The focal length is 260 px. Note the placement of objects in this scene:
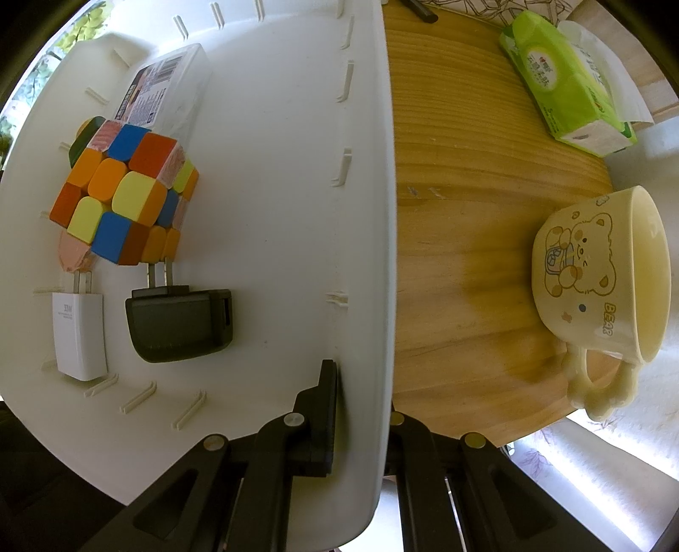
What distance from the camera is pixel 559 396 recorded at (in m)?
0.268

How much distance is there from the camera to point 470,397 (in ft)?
0.838

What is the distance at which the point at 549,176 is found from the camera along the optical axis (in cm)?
25.6
